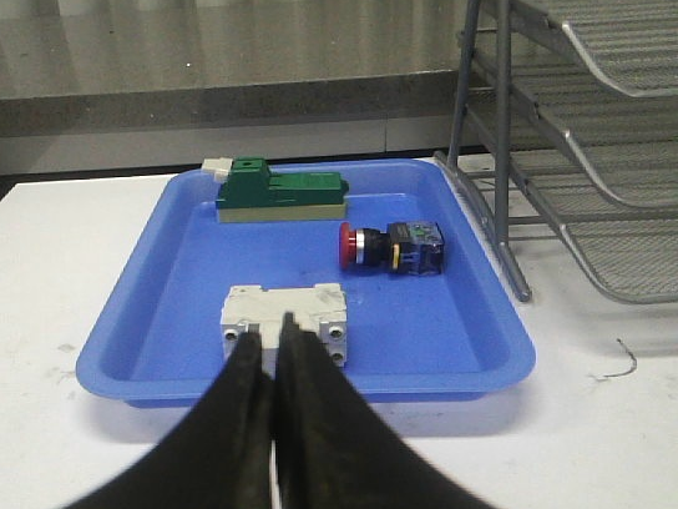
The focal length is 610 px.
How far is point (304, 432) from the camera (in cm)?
8.2
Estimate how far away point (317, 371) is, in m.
0.101
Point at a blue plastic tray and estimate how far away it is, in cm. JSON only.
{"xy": [433, 337], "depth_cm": 40.1}
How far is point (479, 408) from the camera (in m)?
0.345
